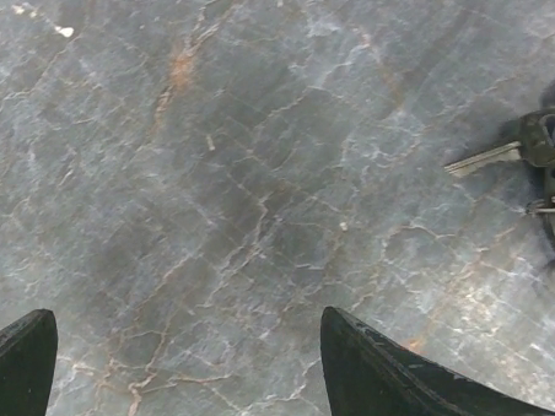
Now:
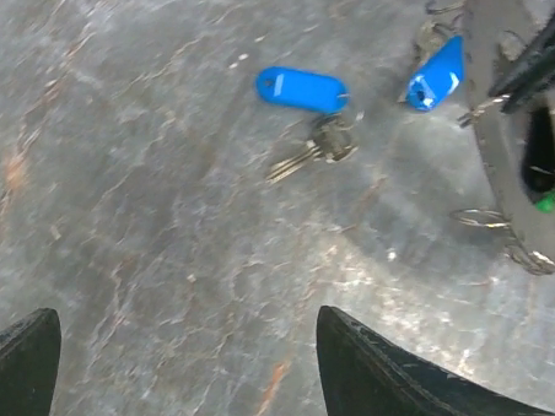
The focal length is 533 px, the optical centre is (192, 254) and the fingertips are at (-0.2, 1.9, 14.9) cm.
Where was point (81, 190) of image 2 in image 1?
[248, 103]
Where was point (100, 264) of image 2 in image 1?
[249, 188]
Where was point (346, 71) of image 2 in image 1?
out of view
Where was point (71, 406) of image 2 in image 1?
[186, 327]
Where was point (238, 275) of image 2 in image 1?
[394, 235]
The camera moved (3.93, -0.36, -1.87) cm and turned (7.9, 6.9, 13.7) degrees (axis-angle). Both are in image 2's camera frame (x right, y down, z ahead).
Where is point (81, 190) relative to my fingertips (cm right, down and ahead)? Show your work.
Same point in image 1: (248, 103)
Lens distortion: small
Without the rotation = (248, 103) rotated by (-7.9, -6.9, -13.7) degrees = (156, 178)
Disparity in x = 156 - 81 = 75 px
Pixels from centre = 156 - 192 = -36 px
Depth = (focal length * move right - pixels from centre * move ahead) / disparity = (533 * 3.93 - (-36) * (-1.87)) / 75 = (2094.69 - 67.32) / 75 = 2027.37 / 75 = 27.0 cm
Right of the camera = (x - centre x) * depth / focal length = (81 - 192) * 27.0 / 533 = -5.6 cm
Down from the camera = (y - centre y) * depth / focal length = (190 - 254) * 27.0 / 533 = -3.2 cm
Offset = (right, down, depth) - fingertips = (-5.6, -3.2, 27.0) - (-0.2, 1.9, 14.9) = (-5.4, -5.1, 12.1) cm
Between the fingers? no
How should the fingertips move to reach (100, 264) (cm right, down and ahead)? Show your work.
Same point in image 1: (249, 188)
Lens distortion: small
Without the rotation = (249, 188) rotated by (-7.9, -6.9, -13.7) degrees = (177, 257)
Disparity in x = 177 - 100 = 77 px
Pixels from centre = 177 - 192 = -15 px
Depth = (focal length * move right - pixels from centre * move ahead) / disparity = (533 * 3.93 - (-15) * (-1.87)) / 77 = (2094.69 - 28.05) / 77 = 2066.64 / 77 = 26.8 cm
Right of the camera = (x - centre x) * depth / focal length = (100 - 192) * 26.8 / 533 = -4.6 cm
Down from the camera = (y - centre y) * depth / focal length = (264 - 254) * 26.8 / 533 = 0.5 cm
Offset = (right, down, depth) - fingertips = (-4.6, 0.5, 26.8) - (-0.2, 1.9, 14.9) = (-4.4, -1.4, 11.9) cm
Between the fingers? no
